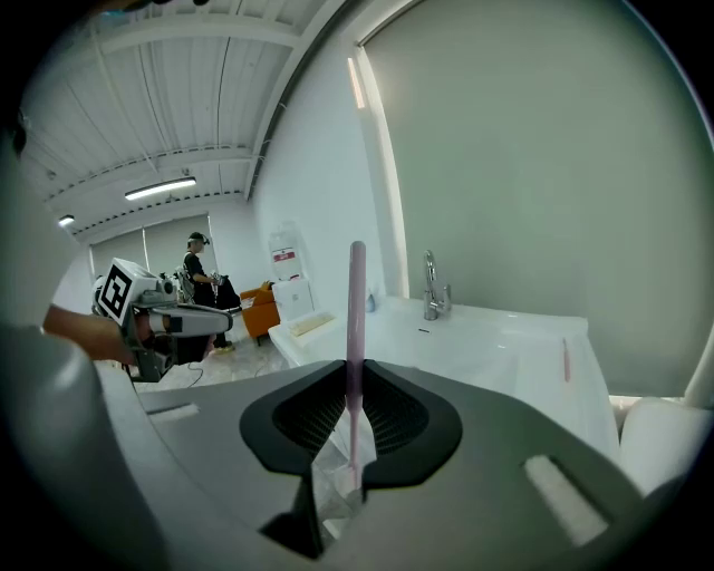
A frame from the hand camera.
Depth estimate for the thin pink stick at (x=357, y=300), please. Estimated at 12.0 cm.
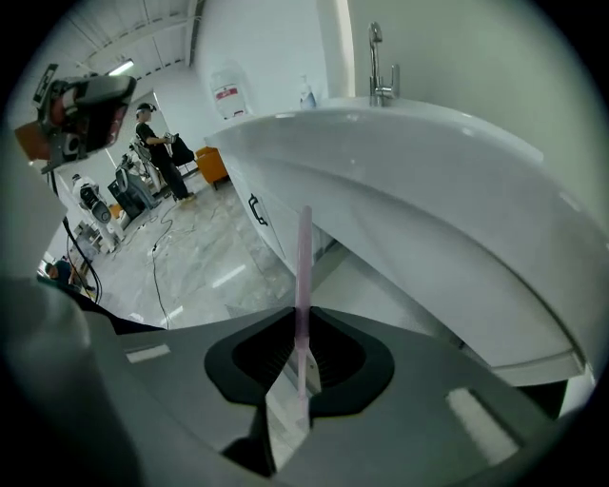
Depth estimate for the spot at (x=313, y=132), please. Estimated at 9.4 cm.
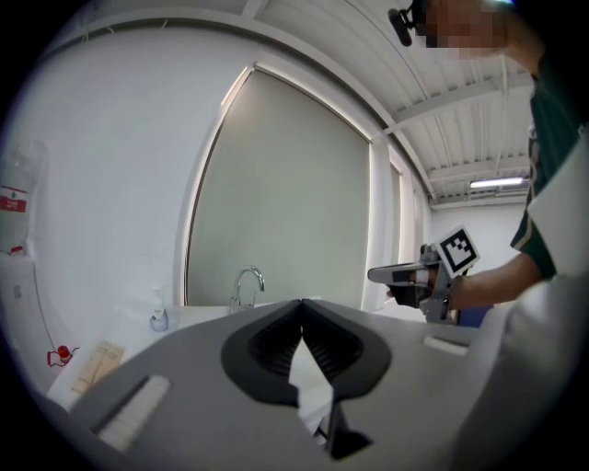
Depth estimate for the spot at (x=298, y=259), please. Estimated at 90.8 cm.
